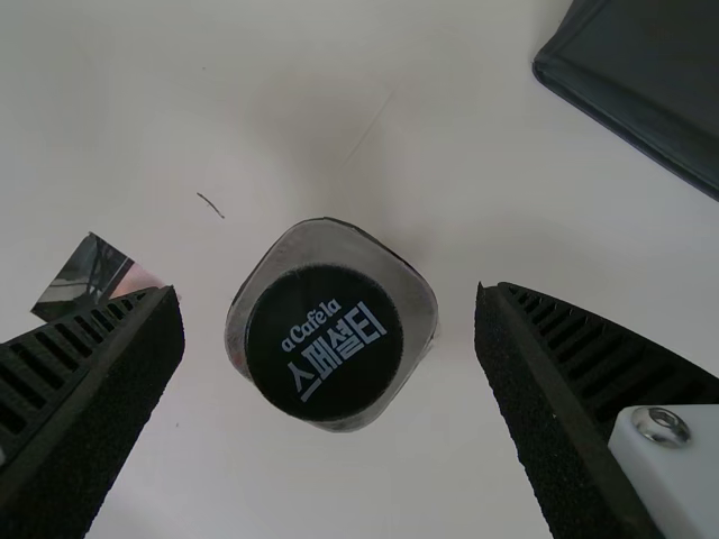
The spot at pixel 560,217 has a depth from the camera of 11 in.
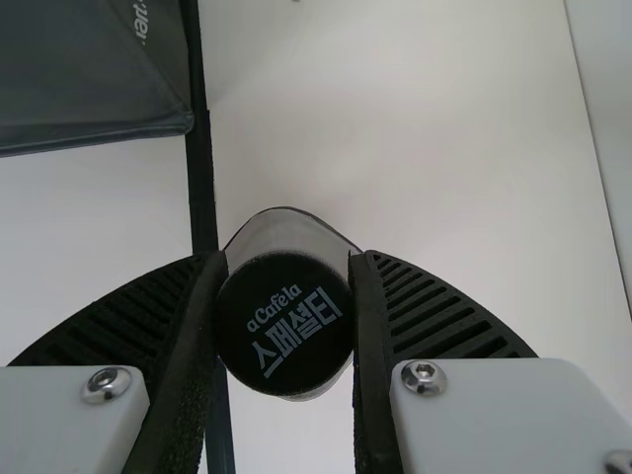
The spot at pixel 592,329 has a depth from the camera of 11 in.
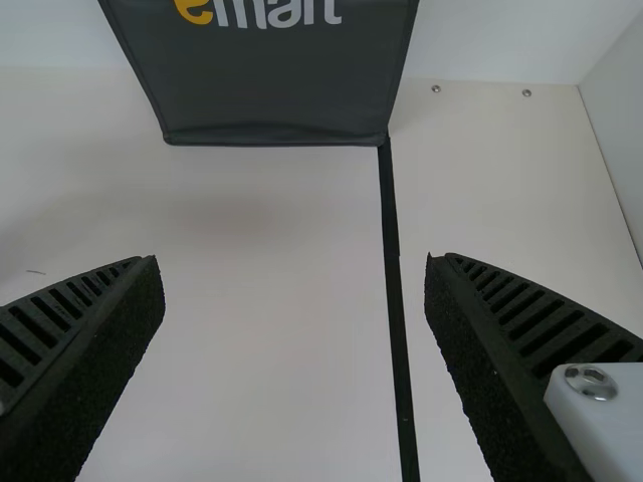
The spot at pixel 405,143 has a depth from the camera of 21 in.
